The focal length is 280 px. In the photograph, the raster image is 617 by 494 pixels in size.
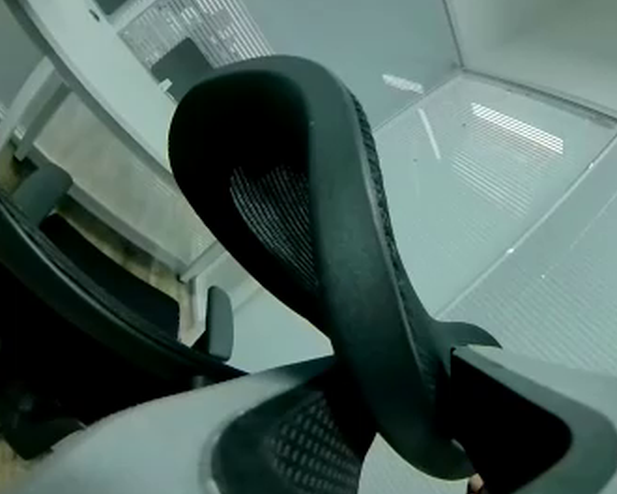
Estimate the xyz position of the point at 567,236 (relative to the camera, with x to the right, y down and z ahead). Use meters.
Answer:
(0.921, -0.015, 0.734)

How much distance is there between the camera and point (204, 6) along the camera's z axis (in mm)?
1109

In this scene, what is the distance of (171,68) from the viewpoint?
4.053ft

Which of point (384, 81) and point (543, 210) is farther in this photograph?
point (384, 81)

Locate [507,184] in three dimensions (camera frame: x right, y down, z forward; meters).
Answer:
(0.845, -0.268, 0.988)

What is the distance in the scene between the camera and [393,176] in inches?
55.55

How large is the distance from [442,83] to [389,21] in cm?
60.1

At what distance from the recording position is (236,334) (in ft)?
4.986

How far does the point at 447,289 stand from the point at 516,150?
779mm

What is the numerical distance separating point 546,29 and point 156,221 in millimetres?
3191

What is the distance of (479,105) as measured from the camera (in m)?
1.316

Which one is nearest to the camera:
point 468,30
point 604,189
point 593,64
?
point 604,189

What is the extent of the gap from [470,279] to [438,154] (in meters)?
0.738

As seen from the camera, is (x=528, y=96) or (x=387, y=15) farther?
(x=387, y=15)

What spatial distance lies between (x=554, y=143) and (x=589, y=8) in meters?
1.860

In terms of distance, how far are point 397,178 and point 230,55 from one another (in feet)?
3.478

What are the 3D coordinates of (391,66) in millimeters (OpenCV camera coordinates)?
(449, -1125, 1493)

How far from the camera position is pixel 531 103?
1.095 meters

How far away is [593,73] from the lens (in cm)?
88.5

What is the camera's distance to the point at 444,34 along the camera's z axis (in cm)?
140.2

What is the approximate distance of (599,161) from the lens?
0.738 m

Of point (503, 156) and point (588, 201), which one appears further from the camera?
point (503, 156)

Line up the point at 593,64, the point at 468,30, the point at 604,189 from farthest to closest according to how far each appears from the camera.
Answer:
the point at 468,30 > the point at 593,64 > the point at 604,189
